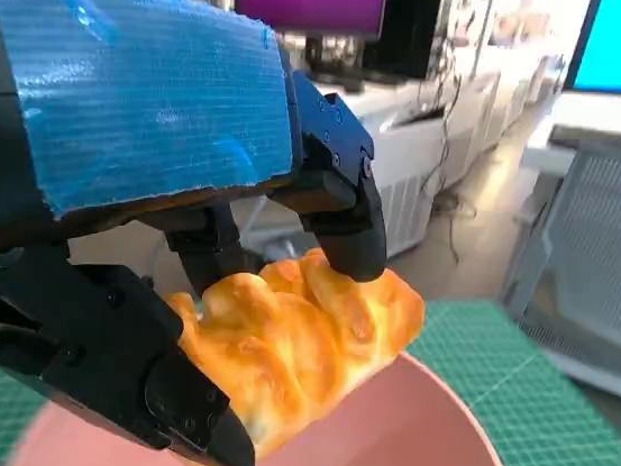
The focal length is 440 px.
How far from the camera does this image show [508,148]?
124.52 inches

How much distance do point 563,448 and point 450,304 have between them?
0.586ft

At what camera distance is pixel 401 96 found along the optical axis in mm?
1473

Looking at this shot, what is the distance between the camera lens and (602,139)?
2.839 ft

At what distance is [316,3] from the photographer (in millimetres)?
1412

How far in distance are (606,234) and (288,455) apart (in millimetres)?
834

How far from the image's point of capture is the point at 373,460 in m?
0.237

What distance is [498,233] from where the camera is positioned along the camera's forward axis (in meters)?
2.042

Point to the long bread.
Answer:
(294, 354)

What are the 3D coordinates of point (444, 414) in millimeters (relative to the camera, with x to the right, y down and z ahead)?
(65, 89, 213)

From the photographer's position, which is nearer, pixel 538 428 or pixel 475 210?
pixel 538 428

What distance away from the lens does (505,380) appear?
1.207ft

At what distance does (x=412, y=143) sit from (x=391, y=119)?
163 millimetres

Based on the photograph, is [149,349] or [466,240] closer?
[149,349]

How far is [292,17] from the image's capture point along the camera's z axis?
4.747 feet

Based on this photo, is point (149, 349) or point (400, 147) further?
point (400, 147)

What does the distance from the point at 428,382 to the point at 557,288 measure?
0.842 m

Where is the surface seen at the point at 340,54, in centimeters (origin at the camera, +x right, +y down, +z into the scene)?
(10.8, -64.6, 162.3)
